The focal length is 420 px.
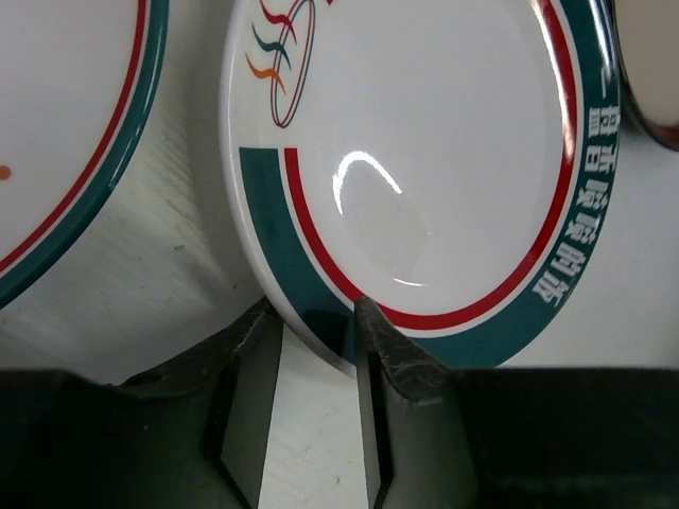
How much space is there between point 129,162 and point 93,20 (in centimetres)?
3.8

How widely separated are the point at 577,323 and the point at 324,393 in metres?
0.18

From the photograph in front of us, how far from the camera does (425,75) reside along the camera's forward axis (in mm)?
163

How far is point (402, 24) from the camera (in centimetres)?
15.5

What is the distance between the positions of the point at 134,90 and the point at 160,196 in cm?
3.0

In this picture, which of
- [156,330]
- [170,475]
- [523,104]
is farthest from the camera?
[523,104]

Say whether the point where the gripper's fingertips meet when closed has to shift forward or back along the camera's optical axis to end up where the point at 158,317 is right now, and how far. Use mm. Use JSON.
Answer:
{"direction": "back", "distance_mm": 18}

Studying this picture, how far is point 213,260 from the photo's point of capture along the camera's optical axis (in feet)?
0.45

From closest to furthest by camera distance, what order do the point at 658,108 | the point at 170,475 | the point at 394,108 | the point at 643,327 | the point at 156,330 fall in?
the point at 170,475
the point at 156,330
the point at 394,108
the point at 658,108
the point at 643,327

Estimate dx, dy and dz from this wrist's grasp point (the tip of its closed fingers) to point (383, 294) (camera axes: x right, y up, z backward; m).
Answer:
(0.026, 0.003, -0.017)

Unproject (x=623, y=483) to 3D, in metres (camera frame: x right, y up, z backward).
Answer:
(0.021, -0.016, -0.029)

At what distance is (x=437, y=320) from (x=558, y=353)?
119 mm

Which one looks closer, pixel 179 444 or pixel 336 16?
pixel 179 444

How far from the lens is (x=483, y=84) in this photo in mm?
176

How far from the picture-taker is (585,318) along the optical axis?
0.26 meters

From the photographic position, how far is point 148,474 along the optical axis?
0.06 metres

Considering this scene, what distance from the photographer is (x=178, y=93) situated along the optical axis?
12.4cm

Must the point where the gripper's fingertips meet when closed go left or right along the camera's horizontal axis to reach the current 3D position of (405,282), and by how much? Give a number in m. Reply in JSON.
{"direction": "right", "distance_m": 0.036}

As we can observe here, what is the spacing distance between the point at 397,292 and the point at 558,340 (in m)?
0.14

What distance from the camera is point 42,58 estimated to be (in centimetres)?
10.7

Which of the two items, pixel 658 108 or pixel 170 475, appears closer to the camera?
pixel 170 475

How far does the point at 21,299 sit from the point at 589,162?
0.752 feet

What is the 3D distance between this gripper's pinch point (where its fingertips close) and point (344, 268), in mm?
17

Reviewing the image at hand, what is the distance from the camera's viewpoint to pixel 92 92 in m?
0.11

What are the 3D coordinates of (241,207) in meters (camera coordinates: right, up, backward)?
(-0.026, 0.014, -0.118)

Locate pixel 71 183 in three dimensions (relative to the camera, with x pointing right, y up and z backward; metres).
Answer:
(-0.071, 0.020, -0.113)

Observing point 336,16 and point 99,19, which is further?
point 336,16
